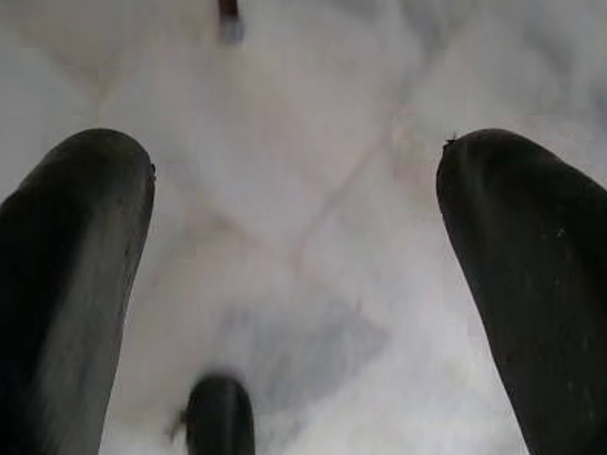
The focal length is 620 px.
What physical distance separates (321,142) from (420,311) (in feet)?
0.664

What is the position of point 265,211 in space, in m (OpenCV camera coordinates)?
(-0.041, -0.017, 0.641)

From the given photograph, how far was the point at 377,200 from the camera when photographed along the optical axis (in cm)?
64.3

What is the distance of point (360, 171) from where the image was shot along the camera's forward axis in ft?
2.116

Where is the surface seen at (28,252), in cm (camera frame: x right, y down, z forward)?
(-2.9, 0.3, 6.4)

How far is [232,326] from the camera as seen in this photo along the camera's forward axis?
2.080 ft

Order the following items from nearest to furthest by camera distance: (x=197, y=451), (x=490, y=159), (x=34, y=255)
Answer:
(x=34, y=255), (x=490, y=159), (x=197, y=451)

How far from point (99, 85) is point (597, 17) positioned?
1.763 feet

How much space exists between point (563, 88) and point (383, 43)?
0.642ft

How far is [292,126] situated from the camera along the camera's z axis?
25.46 inches

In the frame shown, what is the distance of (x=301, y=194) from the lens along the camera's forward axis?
64.3 cm

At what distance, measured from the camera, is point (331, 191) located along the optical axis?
0.643 meters

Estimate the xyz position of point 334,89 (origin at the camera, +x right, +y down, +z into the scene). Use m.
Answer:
(0.031, -0.144, 0.650)

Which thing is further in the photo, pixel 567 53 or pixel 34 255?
pixel 567 53

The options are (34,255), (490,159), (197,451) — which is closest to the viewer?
(34,255)

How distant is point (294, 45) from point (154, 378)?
376 mm

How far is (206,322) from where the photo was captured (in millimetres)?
634

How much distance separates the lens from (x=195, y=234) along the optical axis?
63.8cm

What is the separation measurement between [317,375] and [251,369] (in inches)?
2.68

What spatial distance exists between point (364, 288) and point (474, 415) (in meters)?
0.172

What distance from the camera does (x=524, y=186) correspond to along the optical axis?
0.076m
